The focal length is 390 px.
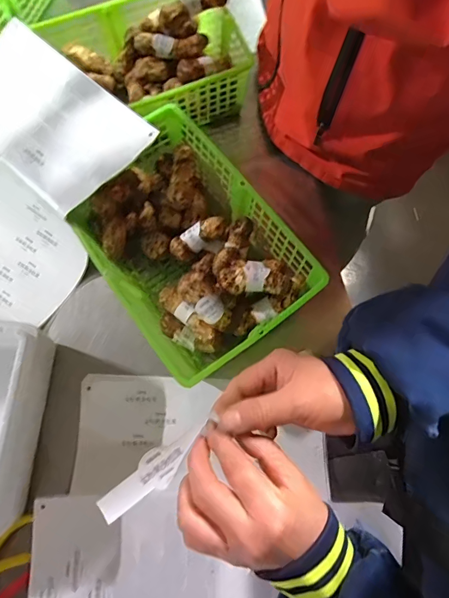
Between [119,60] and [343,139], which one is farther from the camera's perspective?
[119,60]

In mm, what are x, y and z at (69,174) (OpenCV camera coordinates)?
(-199, -160, 493)

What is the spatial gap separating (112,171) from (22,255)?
0.211m

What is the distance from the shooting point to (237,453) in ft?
0.888

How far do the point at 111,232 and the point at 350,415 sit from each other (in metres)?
0.393

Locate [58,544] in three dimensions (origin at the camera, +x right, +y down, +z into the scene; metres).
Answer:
(-0.194, 0.287, 0.450)

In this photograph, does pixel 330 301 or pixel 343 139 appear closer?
pixel 343 139

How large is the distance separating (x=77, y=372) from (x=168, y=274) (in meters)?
0.187

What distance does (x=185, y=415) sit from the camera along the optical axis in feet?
1.674

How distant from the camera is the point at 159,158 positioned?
57.1 cm

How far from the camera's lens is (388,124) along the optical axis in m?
0.492

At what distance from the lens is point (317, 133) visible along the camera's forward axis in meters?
0.533

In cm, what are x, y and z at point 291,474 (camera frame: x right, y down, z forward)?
(4.9, 12.8, 28.2)

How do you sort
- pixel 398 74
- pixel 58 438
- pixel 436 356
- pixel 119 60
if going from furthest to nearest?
pixel 119 60, pixel 58 438, pixel 398 74, pixel 436 356

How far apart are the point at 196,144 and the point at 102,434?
0.417 m

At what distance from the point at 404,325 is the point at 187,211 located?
1.222 feet

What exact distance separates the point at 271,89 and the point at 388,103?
220 millimetres

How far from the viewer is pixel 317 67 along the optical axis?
475mm

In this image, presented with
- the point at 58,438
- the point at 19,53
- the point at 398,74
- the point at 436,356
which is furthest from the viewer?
the point at 19,53

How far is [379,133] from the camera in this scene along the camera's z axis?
506mm

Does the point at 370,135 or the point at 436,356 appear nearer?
the point at 436,356

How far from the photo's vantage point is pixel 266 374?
306mm

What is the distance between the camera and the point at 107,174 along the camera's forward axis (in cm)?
49.0
